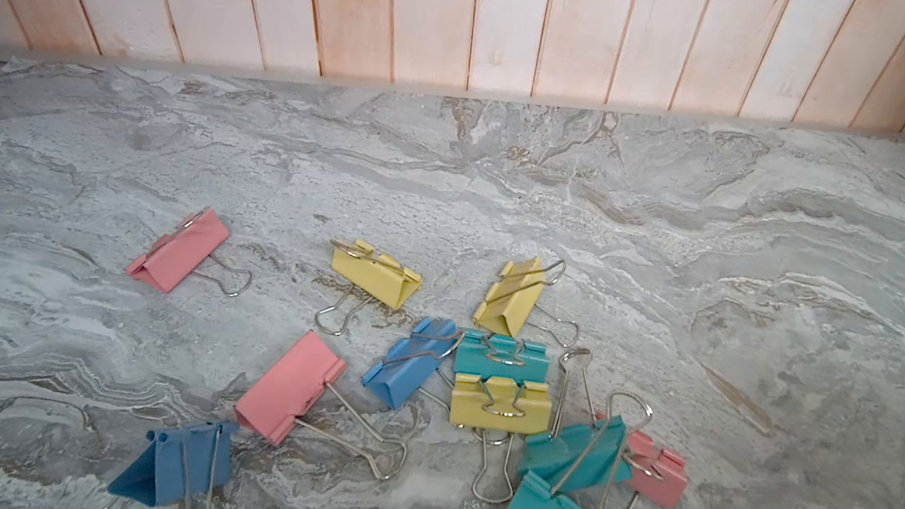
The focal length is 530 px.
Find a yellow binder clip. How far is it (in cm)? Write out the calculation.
Location: (501, 316)
Edges: (525, 326), (537, 258)
Size in pixels = sqrt((537 - 525)^2 + (326 - 258)^2) = 69 px
True size ≈ 4.0 cm
Depth = focal length * true size / size in pixels = 530 * 4.0 / 69 = 30.7 cm
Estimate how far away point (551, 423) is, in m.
0.28
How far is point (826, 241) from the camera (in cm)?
40.9
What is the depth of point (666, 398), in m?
0.30
